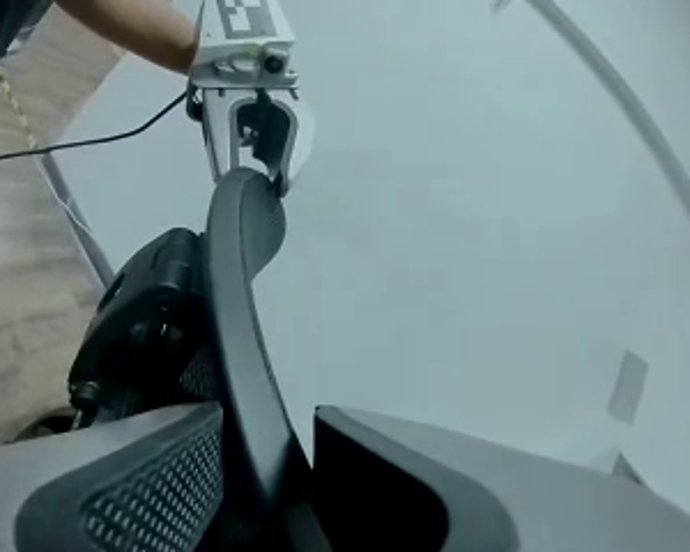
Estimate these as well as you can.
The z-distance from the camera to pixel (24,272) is 1.07 m.
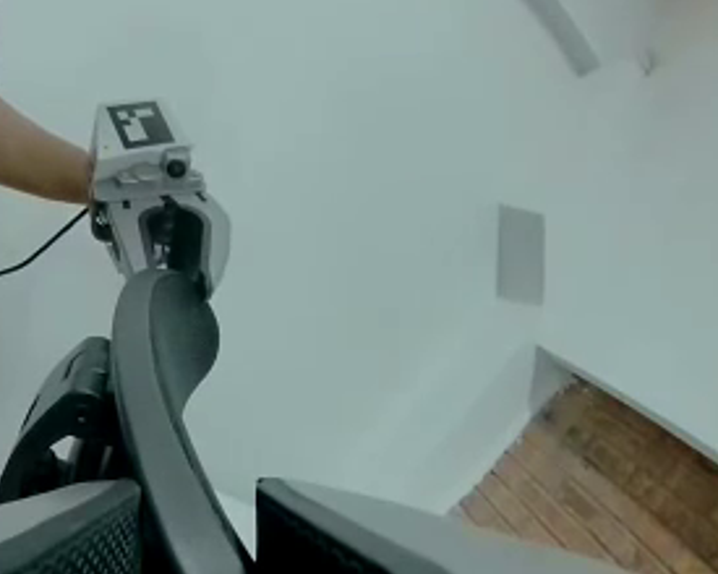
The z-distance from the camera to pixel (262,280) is 0.83 m.
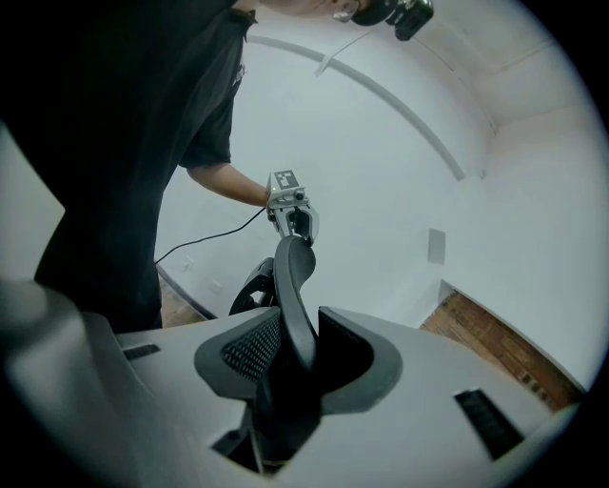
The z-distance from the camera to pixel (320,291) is 0.91 m.
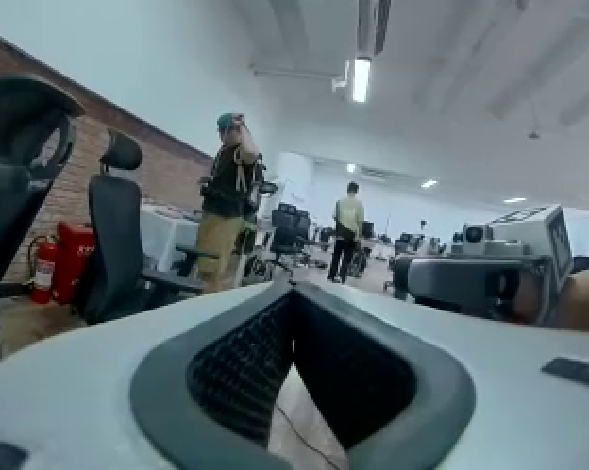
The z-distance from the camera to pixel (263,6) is 2.37 m.
